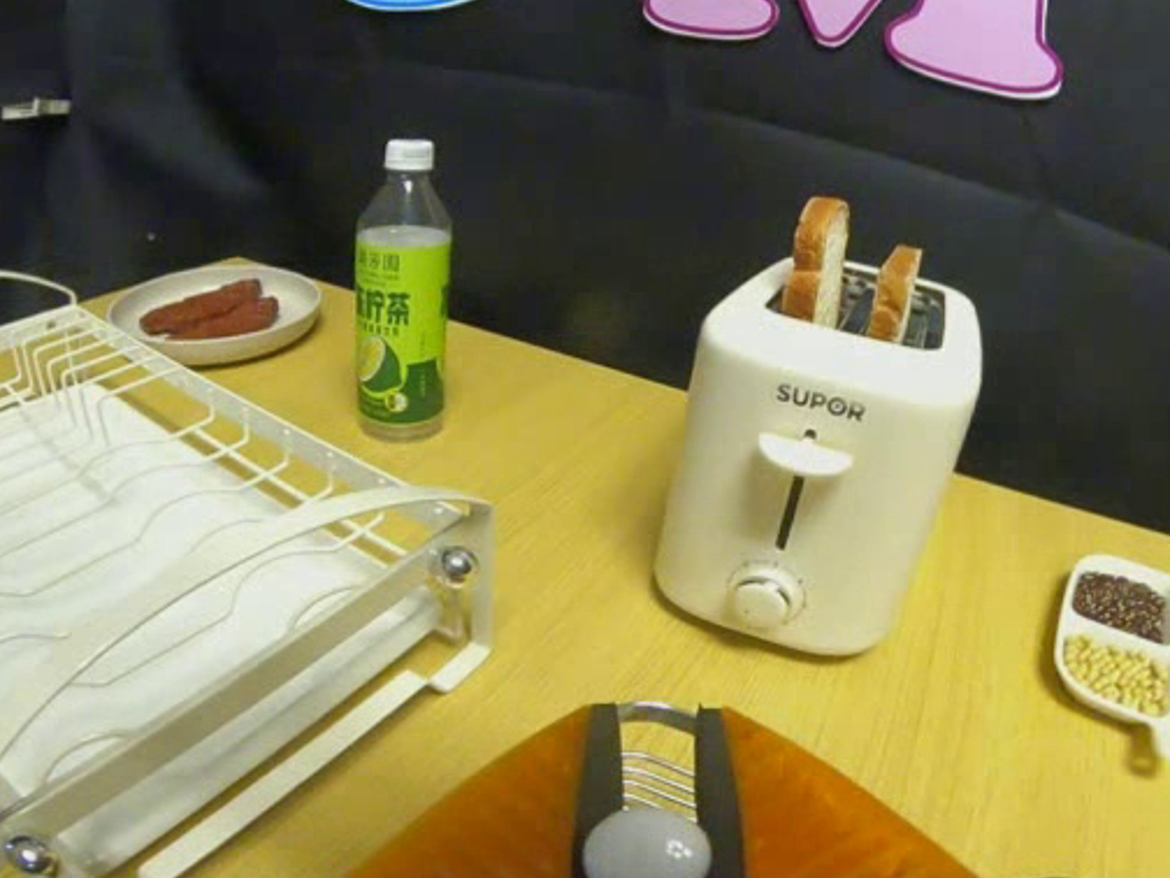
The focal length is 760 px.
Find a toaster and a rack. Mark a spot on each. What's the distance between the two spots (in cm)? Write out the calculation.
Toaster: at (827, 412), depth ~ 28.9 cm
Rack: at (126, 672), depth ~ 24.4 cm
Gap in the image plane ~ 31.7 cm
Depth gap = 28.9 - 24.4 = 4.5 cm
Total distance = sqrt(gap in the image plane**2 + depth gap**2) = sqrt(31.7**2 + 4.5**2) = 32.0 cm
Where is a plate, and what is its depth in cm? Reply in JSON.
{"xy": [189, 347], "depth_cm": 48.2}
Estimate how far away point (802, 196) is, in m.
0.593
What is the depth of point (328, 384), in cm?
51.8
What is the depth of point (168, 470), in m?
0.371
